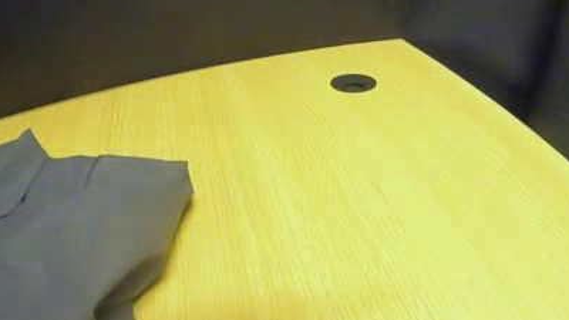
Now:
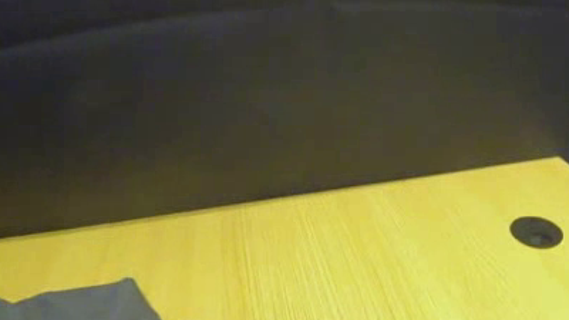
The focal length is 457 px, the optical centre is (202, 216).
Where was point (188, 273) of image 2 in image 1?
[71, 132]
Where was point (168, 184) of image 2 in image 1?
[59, 74]
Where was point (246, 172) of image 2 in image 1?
[116, 60]
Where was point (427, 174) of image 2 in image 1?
[266, 55]
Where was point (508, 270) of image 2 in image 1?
[308, 103]
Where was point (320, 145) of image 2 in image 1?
[168, 35]
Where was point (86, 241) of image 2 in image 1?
[2, 126]
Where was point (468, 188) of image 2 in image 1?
[298, 61]
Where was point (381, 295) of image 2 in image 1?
[205, 125]
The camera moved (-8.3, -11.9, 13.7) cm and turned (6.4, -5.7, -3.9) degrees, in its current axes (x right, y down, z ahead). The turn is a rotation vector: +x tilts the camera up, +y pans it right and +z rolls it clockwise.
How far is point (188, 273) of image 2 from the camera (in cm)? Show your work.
Match in image 1: (71, 132)
Lens distortion: too large to triangulate
Depth by eye ≈ 40.0 cm
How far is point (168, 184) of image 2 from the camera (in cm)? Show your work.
Match in image 1: (59, 74)
Lens distortion: too large to triangulate
Depth by eye ≈ 44.1 cm
